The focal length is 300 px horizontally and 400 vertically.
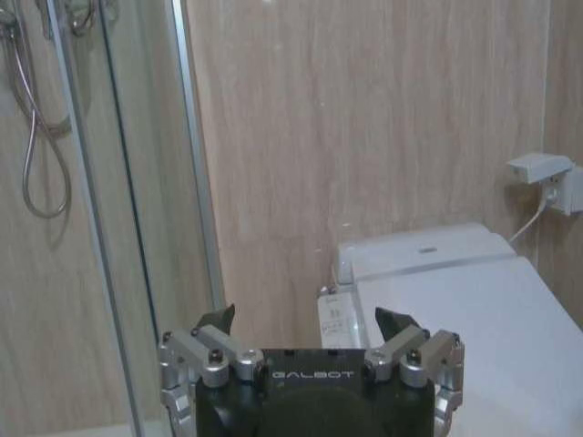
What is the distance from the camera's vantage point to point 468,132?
2.854 ft

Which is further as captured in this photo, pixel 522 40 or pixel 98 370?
pixel 98 370

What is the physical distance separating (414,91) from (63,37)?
0.842 meters

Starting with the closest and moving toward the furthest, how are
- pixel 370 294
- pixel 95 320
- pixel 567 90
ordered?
pixel 370 294, pixel 567 90, pixel 95 320

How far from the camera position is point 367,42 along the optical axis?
87.1 cm

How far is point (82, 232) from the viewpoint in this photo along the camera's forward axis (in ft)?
3.013

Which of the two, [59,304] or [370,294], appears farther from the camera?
[59,304]

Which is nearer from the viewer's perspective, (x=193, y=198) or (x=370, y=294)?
(x=370, y=294)

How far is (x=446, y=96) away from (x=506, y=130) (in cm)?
18.7

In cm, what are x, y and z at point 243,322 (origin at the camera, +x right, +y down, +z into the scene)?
(-16.0, 24.8, 97.5)

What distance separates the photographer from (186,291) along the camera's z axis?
79.9 cm

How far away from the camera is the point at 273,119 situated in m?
0.916

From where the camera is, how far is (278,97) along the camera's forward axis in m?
0.907

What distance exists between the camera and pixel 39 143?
0.885 meters

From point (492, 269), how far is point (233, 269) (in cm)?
71.1

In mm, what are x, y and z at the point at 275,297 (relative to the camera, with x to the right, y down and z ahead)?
(-55, 183, 964)

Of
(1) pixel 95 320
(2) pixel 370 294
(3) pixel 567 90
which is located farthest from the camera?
(1) pixel 95 320

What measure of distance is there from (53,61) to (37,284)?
514 mm

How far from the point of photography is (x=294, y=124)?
916mm

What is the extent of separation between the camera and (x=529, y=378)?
1.588 ft

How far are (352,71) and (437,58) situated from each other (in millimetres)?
244

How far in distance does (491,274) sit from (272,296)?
1.977 feet

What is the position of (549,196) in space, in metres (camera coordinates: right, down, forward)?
(0.737, -0.055, 0.837)
